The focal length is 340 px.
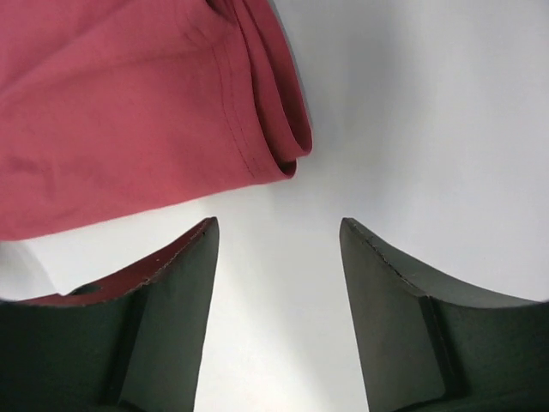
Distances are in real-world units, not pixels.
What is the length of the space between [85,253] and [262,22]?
226mm

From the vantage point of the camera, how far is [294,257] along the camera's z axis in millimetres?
213

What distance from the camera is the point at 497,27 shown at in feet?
0.459

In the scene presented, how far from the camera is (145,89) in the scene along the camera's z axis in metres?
0.200

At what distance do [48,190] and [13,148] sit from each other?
1.59 inches

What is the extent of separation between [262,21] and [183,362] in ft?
0.513

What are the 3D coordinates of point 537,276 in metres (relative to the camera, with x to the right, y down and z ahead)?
(0.136, 0.036, 0.173)

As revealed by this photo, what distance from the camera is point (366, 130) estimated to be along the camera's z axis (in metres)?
0.172

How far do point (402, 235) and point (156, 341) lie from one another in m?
0.149

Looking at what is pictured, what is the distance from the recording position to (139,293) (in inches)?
2.70

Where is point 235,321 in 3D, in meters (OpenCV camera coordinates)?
(-0.032, 0.084, 0.249)

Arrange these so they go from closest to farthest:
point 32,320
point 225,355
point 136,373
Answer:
point 32,320
point 136,373
point 225,355

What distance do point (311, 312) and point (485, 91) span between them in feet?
0.525

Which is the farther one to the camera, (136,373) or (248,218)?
(248,218)

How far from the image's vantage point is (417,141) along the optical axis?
167 mm

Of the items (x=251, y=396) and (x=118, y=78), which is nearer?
(x=118, y=78)

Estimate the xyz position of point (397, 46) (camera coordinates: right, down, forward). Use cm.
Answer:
(5.5, -7.5, 15.4)

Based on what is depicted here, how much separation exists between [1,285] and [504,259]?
16.73 inches

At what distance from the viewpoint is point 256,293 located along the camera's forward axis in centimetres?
23.4

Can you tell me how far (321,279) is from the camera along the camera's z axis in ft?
0.699

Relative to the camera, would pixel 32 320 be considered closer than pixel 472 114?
Yes

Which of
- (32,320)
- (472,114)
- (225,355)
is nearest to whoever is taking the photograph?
(32,320)

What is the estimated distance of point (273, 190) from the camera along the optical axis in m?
0.200
